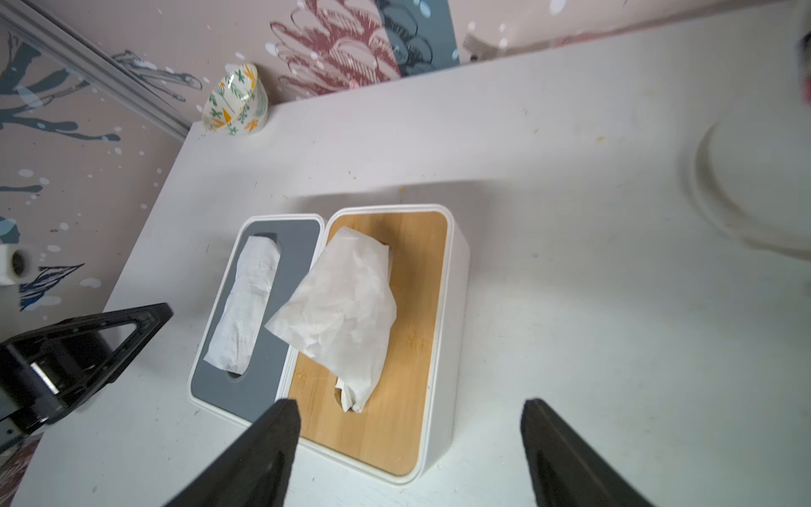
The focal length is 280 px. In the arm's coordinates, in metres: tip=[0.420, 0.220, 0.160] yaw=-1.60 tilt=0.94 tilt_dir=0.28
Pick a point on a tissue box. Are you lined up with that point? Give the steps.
Tissue box: pixel (390, 440)
Going straight down, the gripper lands at: (480, 398)
Error right in the picture ≈ -0.050 m
Error up in the picture ≈ -0.022 m
Picture right, in the arm's axes = (cos(yaw), sin(yaw)) = (cos(-1.60), sin(-1.60)) = (-0.029, -1.000)
Picture up, in the arm's axes = (-sin(yaw), cos(yaw)) = (1.000, -0.029)
Move = error right × picture right + error up × picture up = -0.050 × (-0.029, -1.000) + (-0.022) × (1.000, -0.029) = (-0.021, 0.051) m
Goal = tip + move = (0.420, 0.220) + (-0.021, 0.051) = (0.399, 0.271) m
Length of the move = √((-0.021)² + 0.051²) = 0.055 m
Lined up (within 0.02 m)? 0.055 ≥ 0.02, so no
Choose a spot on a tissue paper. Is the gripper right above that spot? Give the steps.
Tissue paper: pixel (232, 342)
Going straight down, the gripper lands at: (480, 398)
Error right in the picture ≈ -0.207 m
Error up in the picture ≈ 0.040 m
Picture right, in the arm's axes = (cos(yaw), sin(yaw)) = (cos(-1.60), sin(-1.60)) = (-0.029, -1.000)
Picture up, in the arm's axes = (-sin(yaw), cos(yaw)) = (1.000, -0.029)
Move = error right × picture right + error up × picture up = -0.207 × (-0.029, -1.000) + 0.040 × (1.000, -0.029) = (0.046, 0.206) m
Goal = tip + move = (0.420, 0.220) + (0.046, 0.206) = (0.466, 0.426) m
Length of the move = √(0.046² + 0.206²) = 0.211 m
Lined up (within 0.02 m)? 0.211 ≥ 0.02, so no
